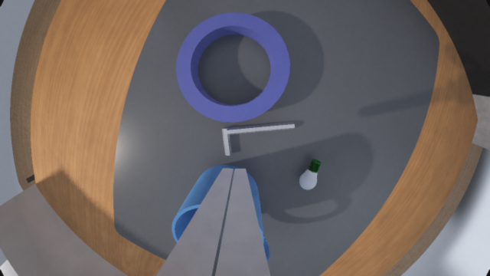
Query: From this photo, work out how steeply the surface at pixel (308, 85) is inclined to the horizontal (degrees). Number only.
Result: 0
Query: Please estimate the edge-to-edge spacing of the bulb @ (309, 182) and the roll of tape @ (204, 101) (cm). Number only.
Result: 7
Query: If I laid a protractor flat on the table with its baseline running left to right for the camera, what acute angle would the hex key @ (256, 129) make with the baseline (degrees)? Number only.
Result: 6
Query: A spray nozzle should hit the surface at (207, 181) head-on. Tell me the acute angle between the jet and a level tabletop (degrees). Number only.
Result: 2
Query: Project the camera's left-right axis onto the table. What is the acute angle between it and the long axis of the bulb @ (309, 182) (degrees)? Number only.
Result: 74
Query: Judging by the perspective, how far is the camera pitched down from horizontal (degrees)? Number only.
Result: 76
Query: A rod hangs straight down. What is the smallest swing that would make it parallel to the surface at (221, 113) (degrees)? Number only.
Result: 90
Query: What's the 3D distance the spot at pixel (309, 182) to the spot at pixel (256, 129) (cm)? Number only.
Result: 8
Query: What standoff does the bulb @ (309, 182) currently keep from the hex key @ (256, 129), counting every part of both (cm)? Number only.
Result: 4
